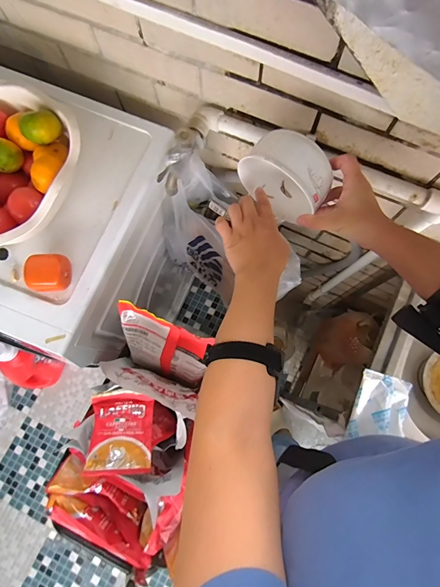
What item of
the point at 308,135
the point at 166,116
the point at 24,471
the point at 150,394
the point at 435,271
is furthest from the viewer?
the point at 24,471

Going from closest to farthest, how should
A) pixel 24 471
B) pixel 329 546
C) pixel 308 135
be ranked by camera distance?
pixel 329 546
pixel 308 135
pixel 24 471

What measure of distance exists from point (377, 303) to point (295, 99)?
29.28 inches

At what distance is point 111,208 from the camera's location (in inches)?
23.86

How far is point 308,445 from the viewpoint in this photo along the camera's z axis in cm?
125.7

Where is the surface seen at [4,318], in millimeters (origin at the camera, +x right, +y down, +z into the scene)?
(-360, 41, 559)

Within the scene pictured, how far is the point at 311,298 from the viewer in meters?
1.208

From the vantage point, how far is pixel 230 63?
1.640ft

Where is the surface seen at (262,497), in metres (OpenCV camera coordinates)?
(0.032, 0.156, 0.255)

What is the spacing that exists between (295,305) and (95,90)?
3.450 ft

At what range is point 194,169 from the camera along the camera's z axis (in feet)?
1.981

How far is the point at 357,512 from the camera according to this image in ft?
0.684

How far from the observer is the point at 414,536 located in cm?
18.1

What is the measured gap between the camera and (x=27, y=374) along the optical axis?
1203 millimetres

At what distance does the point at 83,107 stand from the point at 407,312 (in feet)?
2.177

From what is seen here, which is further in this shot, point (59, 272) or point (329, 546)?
point (59, 272)

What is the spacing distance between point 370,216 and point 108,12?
0.499 m

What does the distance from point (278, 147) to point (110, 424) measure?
0.436m

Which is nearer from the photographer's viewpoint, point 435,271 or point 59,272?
point 435,271

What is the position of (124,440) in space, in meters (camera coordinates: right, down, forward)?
(-0.135, 0.208, 0.475)

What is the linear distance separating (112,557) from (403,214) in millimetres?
814

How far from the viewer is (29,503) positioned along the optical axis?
127.3 centimetres
